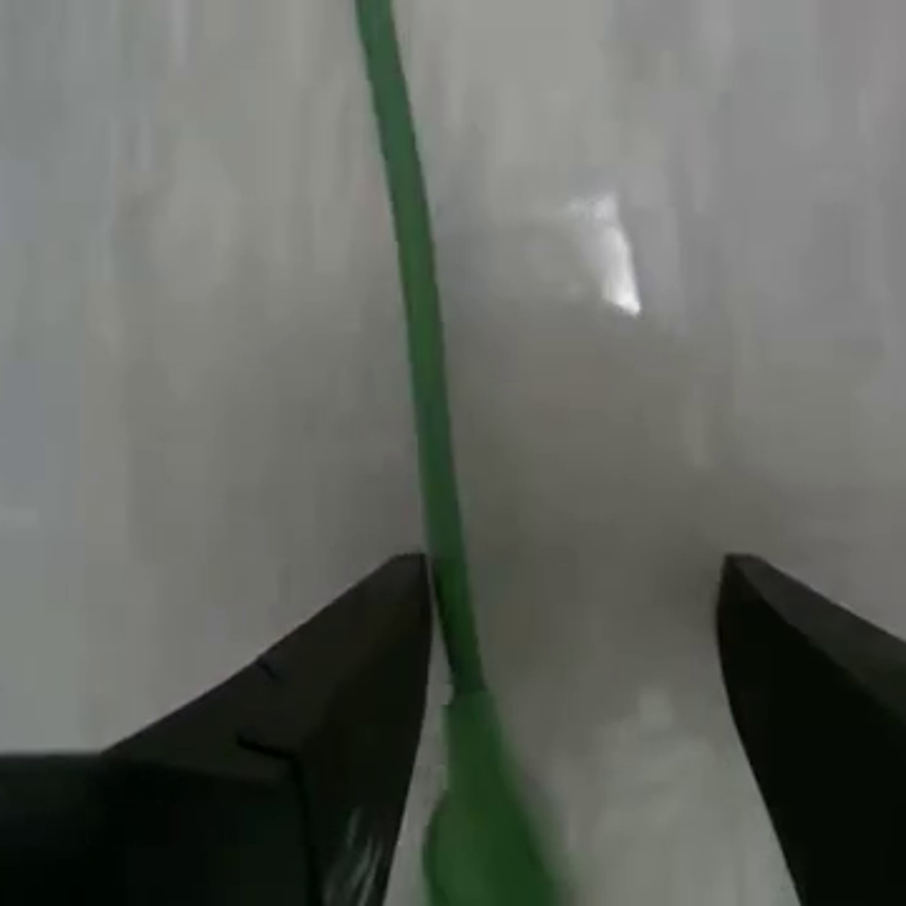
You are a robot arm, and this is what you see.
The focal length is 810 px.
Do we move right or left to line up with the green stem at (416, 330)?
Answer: Left.
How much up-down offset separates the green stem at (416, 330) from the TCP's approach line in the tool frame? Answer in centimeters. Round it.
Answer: 4 centimeters up.
